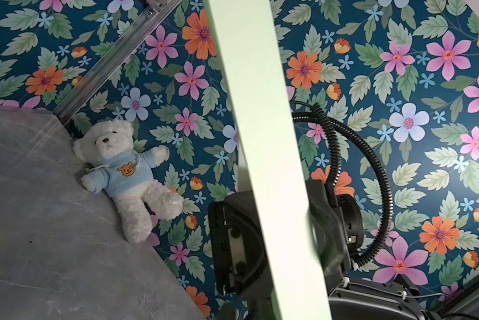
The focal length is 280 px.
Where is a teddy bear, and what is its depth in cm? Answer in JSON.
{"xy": [120, 173], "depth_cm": 69.8}
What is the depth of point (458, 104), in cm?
65.1
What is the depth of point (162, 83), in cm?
77.1
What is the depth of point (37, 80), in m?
0.665
